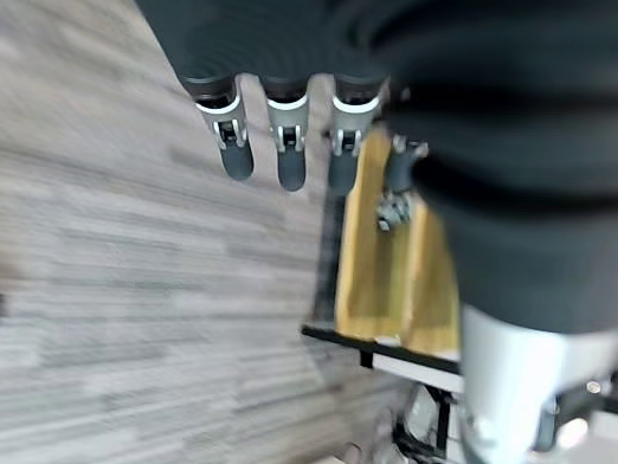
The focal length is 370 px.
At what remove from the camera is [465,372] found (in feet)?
0.26

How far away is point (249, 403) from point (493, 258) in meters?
0.83

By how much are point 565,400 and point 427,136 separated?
0.198 feet

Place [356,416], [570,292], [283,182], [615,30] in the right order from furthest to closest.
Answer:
[356,416]
[283,182]
[570,292]
[615,30]

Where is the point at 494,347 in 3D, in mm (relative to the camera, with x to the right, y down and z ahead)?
(36, 23, 69)

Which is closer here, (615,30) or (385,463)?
(615,30)

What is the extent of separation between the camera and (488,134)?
0.05 m

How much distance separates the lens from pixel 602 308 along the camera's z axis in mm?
62

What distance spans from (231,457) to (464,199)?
87.1 cm

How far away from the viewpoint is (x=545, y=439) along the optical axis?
74 millimetres

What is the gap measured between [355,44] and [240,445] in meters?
0.88

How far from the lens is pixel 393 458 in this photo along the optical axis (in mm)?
1244

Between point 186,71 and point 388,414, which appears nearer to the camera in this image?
point 186,71

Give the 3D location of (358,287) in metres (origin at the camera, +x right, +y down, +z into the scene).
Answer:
(0.116, 0.130, 0.850)

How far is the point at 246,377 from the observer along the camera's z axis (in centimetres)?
78.3

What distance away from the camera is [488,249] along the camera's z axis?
0.208 ft

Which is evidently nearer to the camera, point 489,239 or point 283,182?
point 489,239

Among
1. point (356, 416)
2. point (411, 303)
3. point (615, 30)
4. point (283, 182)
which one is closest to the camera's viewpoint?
point (615, 30)

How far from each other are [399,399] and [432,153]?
53.43 inches

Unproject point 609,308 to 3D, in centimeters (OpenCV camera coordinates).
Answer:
(5.5, 1.4, 6.2)

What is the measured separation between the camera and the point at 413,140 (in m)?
0.07

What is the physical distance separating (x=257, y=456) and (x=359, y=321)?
0.37 meters

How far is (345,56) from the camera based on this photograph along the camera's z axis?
2.84 inches
